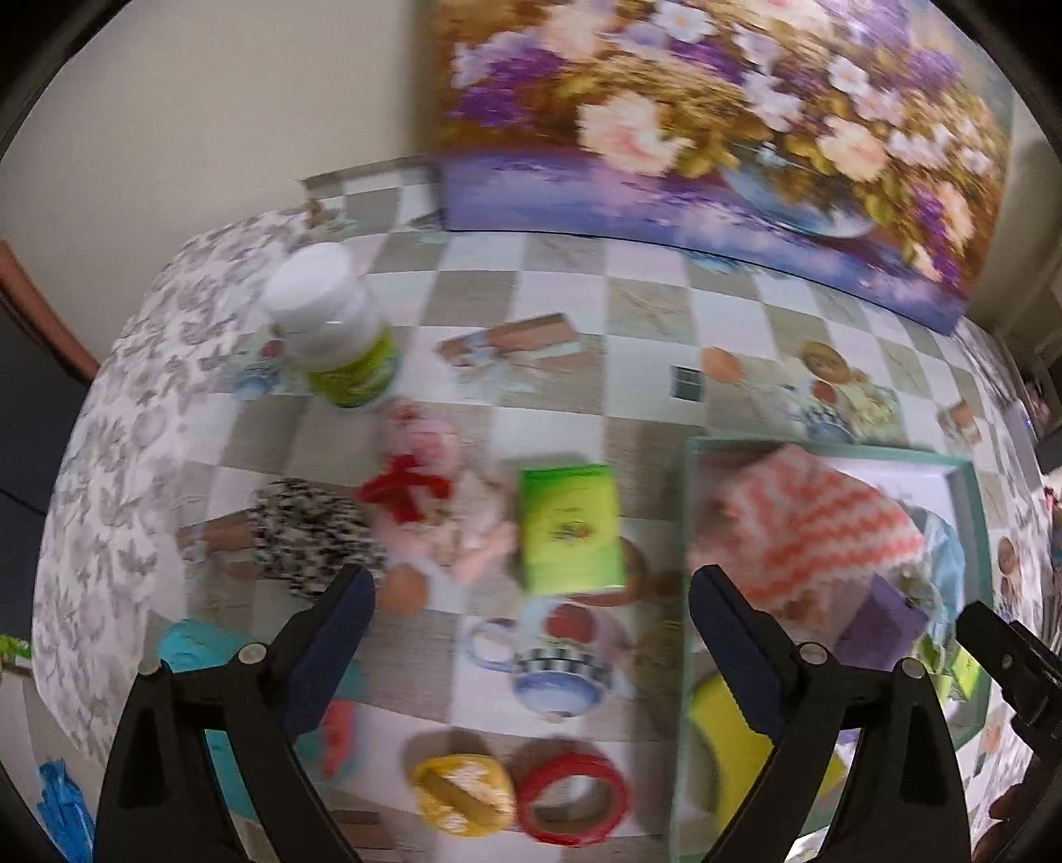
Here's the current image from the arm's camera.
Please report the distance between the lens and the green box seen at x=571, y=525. 19.1 cm
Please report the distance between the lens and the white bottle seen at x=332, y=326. 17.6 cm
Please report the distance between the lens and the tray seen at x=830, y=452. 20.2 cm
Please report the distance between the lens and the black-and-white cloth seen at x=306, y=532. 18.5 cm
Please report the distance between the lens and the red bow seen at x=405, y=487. 18.4 cm
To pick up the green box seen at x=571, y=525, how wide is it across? 4.9 cm
